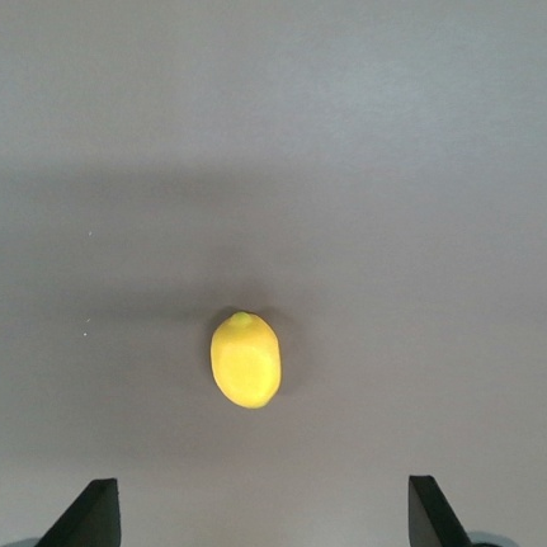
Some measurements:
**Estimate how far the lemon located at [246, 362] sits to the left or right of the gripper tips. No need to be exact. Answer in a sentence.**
The sideways correction needed to align the end effector with the lemon located at [246, 362] is 29 millimeters to the left.

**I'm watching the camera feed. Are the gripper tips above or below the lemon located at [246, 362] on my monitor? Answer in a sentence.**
The gripper tips appear below the lemon located at [246, 362] in the image.

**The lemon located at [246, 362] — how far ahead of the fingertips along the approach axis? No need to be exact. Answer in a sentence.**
The fingertips would come level with the lemon located at [246, 362] after a forward move of 253 millimeters.

